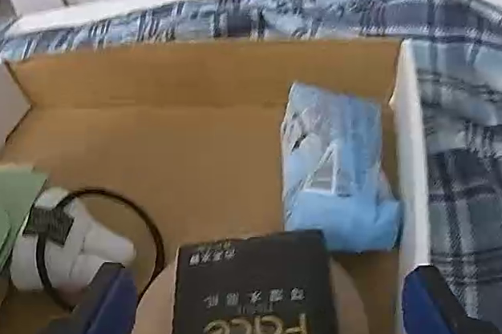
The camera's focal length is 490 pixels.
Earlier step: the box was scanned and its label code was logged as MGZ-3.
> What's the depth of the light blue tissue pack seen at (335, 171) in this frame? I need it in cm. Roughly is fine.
17
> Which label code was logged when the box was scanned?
MGZ-3
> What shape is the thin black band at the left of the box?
A rounded loop
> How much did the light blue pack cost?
The photo can't show what it cost, so I can't tell.
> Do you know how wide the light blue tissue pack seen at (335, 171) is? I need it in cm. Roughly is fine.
4
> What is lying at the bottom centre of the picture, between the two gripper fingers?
It's a black pack with gold lettering on it.
